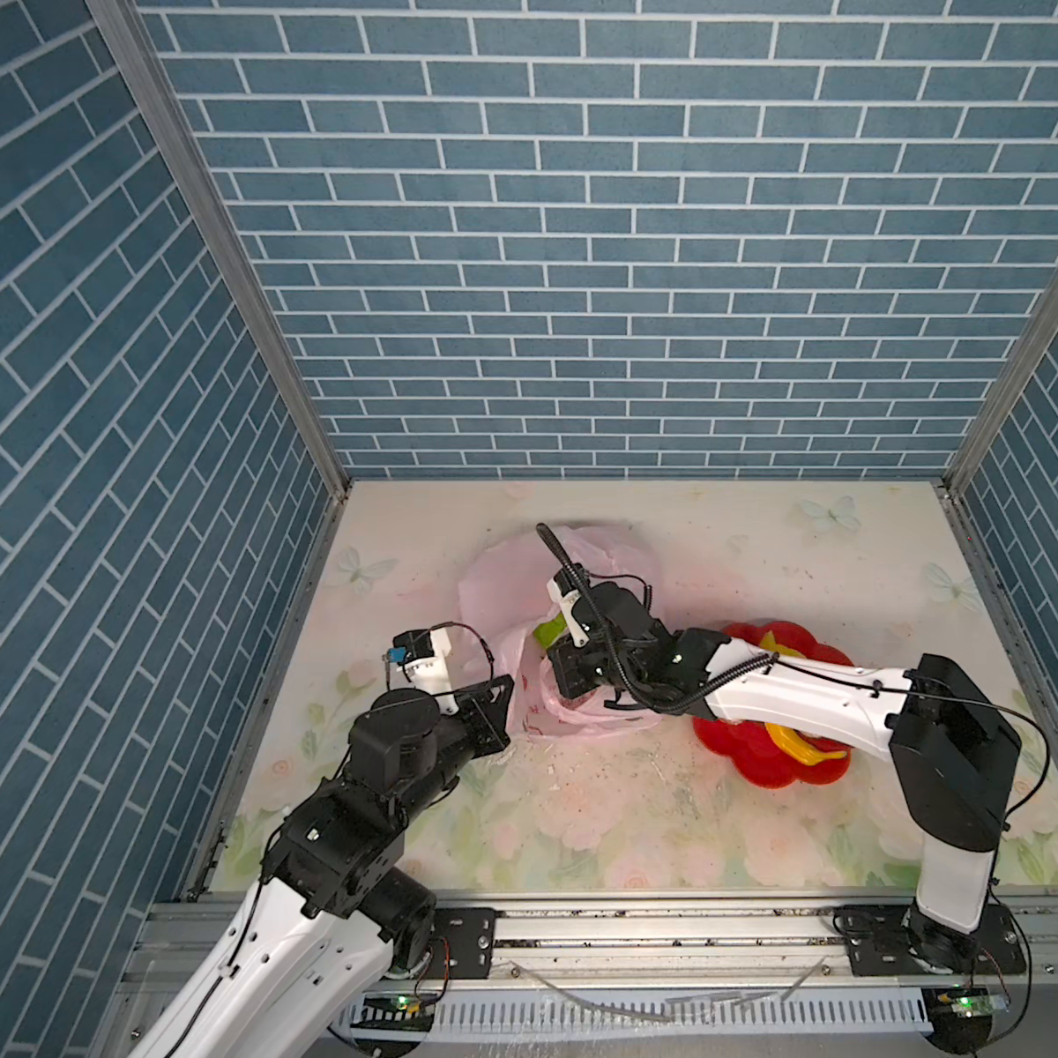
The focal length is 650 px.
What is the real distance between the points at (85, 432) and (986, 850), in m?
0.925
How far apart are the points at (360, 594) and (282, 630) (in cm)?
14.5
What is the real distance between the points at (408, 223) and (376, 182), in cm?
6.0
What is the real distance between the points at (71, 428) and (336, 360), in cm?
45.5
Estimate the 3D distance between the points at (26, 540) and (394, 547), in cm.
54.6
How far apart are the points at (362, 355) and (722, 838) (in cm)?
90.7
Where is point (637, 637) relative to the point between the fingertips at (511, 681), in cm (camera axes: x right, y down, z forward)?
14.2, -6.4, -9.2
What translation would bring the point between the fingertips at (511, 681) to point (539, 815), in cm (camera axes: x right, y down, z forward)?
1.7, 19.8, 10.7
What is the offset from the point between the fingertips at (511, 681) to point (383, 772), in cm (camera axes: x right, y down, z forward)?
-6.4, 2.3, -22.5
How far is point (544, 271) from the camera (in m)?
0.953
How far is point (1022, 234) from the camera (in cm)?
91.8
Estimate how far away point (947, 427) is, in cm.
118.5
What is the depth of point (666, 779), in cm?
88.1
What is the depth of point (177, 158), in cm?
80.6
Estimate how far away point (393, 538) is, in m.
1.151
